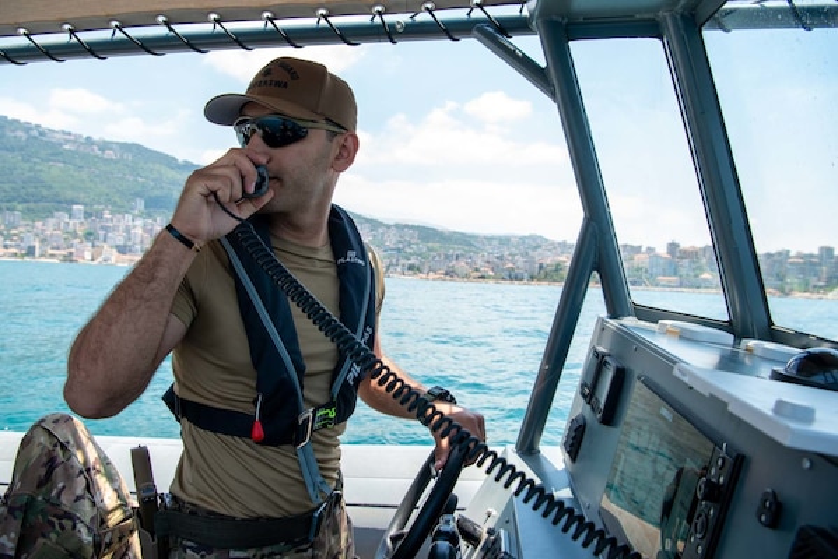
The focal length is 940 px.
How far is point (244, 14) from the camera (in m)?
2.23
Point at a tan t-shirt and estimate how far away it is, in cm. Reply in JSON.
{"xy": [235, 386], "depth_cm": 149.8}
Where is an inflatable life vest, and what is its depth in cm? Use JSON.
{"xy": [287, 351], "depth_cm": 149.7}
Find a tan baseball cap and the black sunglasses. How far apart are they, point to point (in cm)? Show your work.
Tan baseball cap: pixel (291, 94), depth ≈ 161.1 cm
Black sunglasses: pixel (277, 129), depth ≈ 157.3 cm
Gap across the image ≈ 6.9 cm
Depth gap = 161.1 − 157.3 = 3.8 cm
Total distance = √(gap across the image² + depth gap²) = √(6.9² + 3.8²) = 7.9 cm
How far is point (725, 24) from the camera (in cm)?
188.1
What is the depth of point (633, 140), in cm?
238.0
